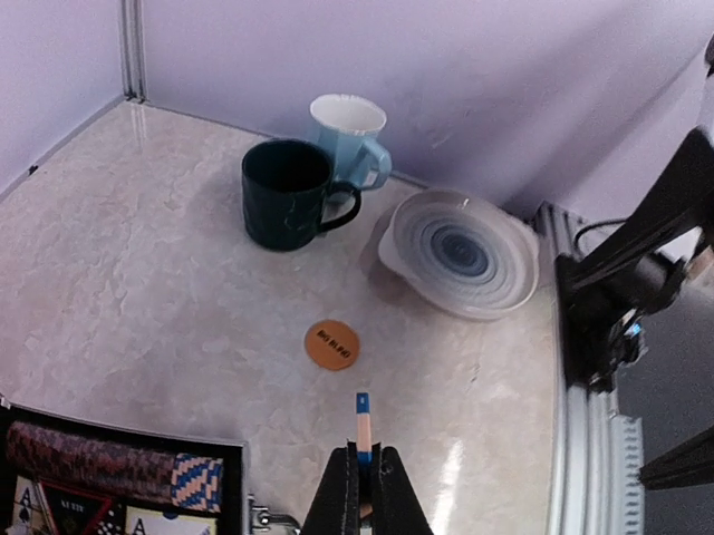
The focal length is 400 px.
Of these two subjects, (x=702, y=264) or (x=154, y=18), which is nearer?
(x=154, y=18)

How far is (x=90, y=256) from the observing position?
0.347 metres

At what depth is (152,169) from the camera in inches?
17.60

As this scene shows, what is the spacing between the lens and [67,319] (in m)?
0.300

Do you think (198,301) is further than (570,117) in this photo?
No

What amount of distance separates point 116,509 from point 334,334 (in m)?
0.237

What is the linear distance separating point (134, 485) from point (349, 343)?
0.218 metres

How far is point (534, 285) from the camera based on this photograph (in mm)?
415

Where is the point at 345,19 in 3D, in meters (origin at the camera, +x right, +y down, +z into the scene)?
(-0.018, -0.329, 0.451)

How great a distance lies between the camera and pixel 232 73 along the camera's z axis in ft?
1.797

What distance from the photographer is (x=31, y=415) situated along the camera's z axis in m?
0.211

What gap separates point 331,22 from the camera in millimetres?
458

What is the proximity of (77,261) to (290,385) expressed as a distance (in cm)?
26.0

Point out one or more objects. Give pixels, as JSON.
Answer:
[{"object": "blue chip", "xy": [363, 415]}]

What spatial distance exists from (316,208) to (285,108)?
286 millimetres

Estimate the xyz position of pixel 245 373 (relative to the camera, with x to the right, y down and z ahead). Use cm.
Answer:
(-9.5, 8.9, 31.6)

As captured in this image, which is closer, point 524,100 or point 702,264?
point 524,100

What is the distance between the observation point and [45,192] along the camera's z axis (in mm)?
386
